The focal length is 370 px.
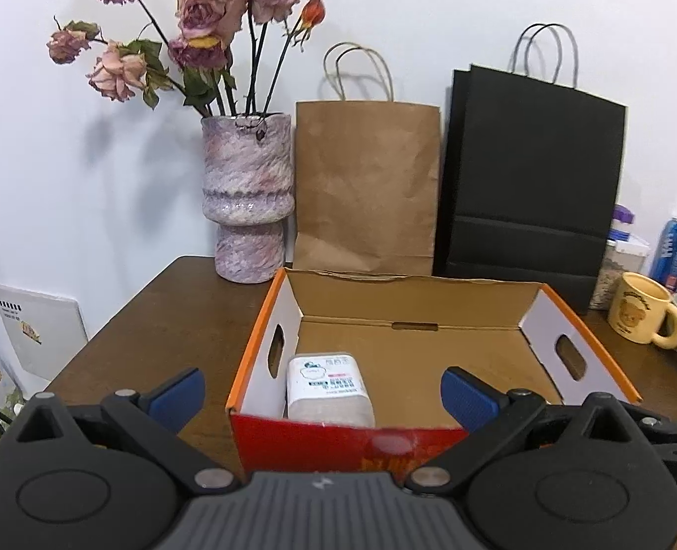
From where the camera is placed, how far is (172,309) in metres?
0.449

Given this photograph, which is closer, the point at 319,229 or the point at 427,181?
the point at 427,181

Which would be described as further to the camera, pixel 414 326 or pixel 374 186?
pixel 374 186

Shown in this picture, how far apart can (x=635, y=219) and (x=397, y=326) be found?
525 millimetres

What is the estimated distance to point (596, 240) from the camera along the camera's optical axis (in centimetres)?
43.7

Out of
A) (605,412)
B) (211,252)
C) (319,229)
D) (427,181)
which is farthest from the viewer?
(211,252)

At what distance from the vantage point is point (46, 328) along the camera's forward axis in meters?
0.764

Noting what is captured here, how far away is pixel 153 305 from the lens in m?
0.456

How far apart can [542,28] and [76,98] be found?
0.814 meters

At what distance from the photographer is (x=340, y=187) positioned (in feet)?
1.654

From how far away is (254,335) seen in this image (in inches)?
11.49

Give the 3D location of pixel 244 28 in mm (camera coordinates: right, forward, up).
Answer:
(-140, 463, 379)

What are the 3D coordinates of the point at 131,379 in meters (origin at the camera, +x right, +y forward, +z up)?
(-0.210, 0.324, -0.106)

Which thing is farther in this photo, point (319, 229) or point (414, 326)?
point (319, 229)

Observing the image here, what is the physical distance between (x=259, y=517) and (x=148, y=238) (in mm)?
690

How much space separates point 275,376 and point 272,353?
2.1cm

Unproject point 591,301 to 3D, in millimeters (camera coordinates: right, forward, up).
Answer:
(406, 493, -41)

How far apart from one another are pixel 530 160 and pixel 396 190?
0.188 metres

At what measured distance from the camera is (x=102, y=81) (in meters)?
0.305

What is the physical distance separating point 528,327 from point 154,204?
63.0 cm

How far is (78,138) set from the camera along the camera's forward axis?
21.98 inches

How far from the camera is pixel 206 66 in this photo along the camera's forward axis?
345mm

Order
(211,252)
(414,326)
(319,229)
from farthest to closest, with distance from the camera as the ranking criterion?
(211,252)
(319,229)
(414,326)
